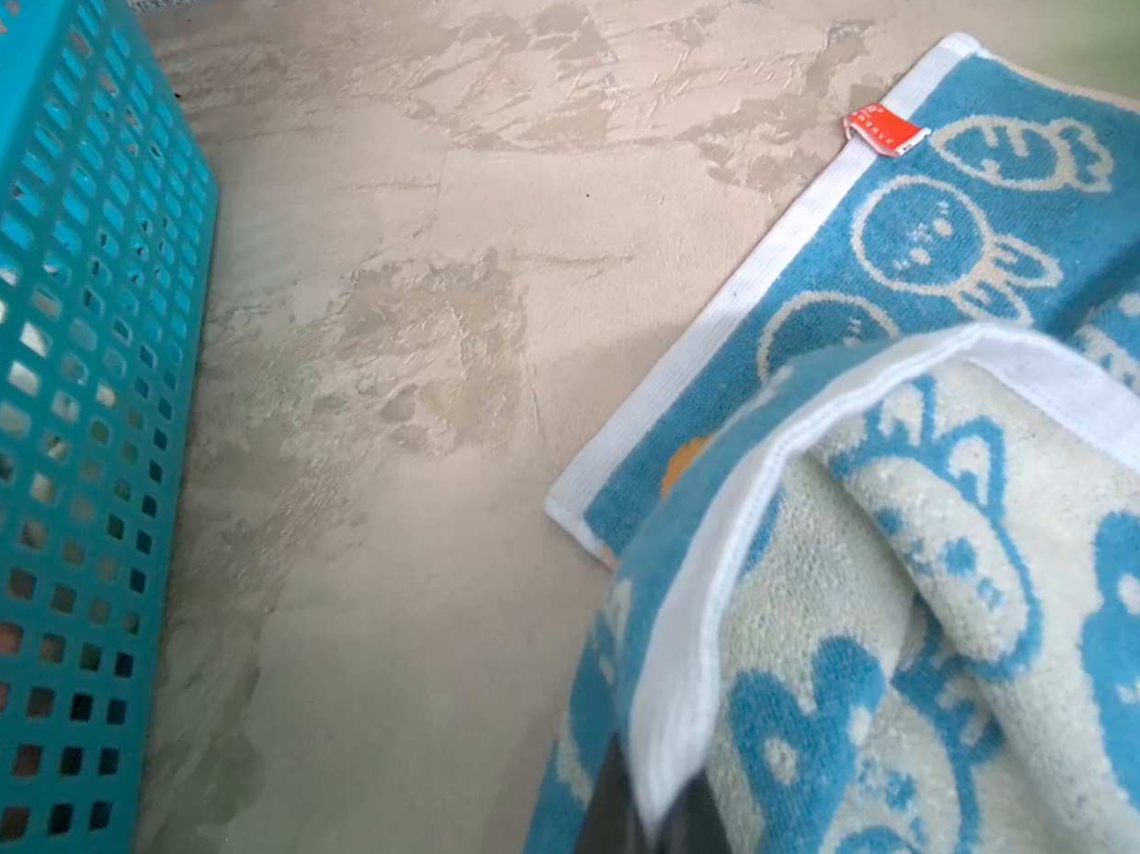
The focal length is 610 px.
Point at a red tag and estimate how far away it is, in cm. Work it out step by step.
Position in the image: (874, 123)
Opposite edges: (852, 114), (912, 146)
Size in pixels = √((912 − 852)² + (146 − 114)²) = 68 px
Physical size ≈ 2.7 cm
Distance = focal length × physical size ÷ size in pixels = 610 × 2.7 ÷ 68 = 24.2 cm
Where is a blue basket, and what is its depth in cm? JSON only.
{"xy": [10, 176], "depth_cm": 13.6}
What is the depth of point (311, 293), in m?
0.245
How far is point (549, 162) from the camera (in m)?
0.265
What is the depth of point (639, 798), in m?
0.073
